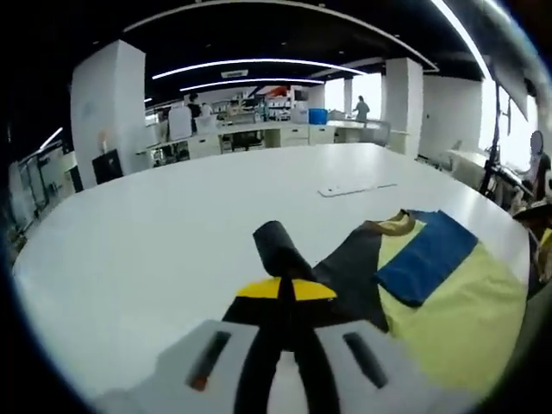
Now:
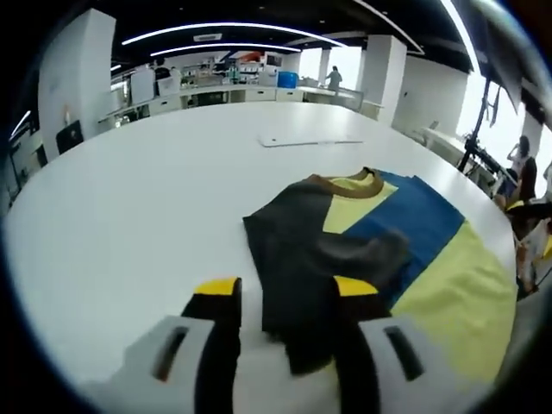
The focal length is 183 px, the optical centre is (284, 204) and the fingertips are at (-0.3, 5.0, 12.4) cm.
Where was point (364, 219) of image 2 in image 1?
[403, 251]
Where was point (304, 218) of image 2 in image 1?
[365, 254]
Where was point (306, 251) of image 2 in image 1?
[364, 282]
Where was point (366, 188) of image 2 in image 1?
[403, 227]
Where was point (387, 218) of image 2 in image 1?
[419, 248]
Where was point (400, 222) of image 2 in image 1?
[428, 250]
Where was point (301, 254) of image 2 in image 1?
[360, 285]
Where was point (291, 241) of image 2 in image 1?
[351, 276]
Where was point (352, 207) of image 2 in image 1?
[395, 243]
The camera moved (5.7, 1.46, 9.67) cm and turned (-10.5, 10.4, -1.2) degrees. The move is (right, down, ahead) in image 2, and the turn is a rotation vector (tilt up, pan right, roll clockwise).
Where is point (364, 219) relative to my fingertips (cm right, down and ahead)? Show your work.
Same point in image 1: (403, 251)
Lens distortion: too large to triangulate
Depth ≈ 20.2 cm
Right of the camera ≈ 9.6 cm
Down from the camera ≈ 1.8 cm
From the fingertips = (right, down, depth) - fingertips = (9.6, 1.8, 20.2) - (-0.3, 5.0, 12.4) = (9.9, -3.2, 7.8) cm
Between the fingers? no
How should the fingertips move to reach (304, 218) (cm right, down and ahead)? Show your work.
Same point in image 1: (365, 254)
Lens distortion: too large to triangulate
Depth ≈ 19.4 cm
Right of the camera = (x - centre x) · depth / focal length = (304 - 284) · 19.4 / 183 = 2.1 cm
Down from the camera = (y - centre y) · depth / focal length = (218 - 204) · 19.4 / 183 = 1.5 cm
From the fingertips = (right, down, depth) - fingertips = (2.1, 1.5, 19.4) - (-0.3, 5.0, 12.4) = (2.4, -3.5, 7.0) cm
Between the fingers? no
